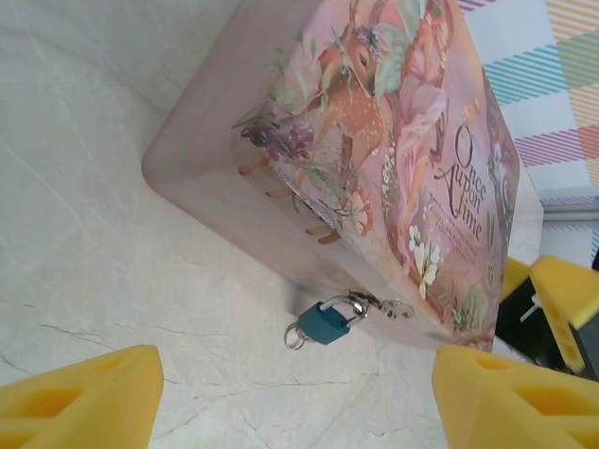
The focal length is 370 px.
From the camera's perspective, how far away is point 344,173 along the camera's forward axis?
140 mm

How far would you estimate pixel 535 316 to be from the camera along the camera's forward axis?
0.972 ft

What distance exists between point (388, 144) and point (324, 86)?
0.147 feet

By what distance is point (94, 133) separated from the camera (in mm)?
155

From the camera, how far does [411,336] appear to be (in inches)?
9.16

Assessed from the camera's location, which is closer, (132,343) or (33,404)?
(33,404)

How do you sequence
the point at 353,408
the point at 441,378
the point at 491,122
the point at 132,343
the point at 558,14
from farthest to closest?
the point at 558,14 > the point at 353,408 > the point at 491,122 > the point at 132,343 > the point at 441,378

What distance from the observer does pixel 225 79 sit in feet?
0.495

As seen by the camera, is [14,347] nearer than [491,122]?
Yes

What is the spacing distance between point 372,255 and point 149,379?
0.095 m

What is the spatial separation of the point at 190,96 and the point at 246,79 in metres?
0.050

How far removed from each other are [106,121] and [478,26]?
1.623 ft

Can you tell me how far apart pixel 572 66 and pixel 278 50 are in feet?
1.761

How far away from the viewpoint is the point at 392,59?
6.48 inches

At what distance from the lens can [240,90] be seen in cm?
13.2

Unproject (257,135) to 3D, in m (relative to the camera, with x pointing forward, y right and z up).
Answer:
(0.111, -0.012, 0.027)

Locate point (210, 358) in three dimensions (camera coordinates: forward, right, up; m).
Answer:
(0.195, -0.047, -0.071)

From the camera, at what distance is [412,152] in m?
0.176

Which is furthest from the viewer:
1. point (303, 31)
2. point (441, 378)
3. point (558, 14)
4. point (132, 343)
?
point (558, 14)

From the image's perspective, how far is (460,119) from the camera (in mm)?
220

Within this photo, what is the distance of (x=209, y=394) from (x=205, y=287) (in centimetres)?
5.7

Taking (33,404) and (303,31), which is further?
(303,31)

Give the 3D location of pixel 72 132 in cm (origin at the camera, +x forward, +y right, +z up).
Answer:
(14.9, -9.3, 3.8)
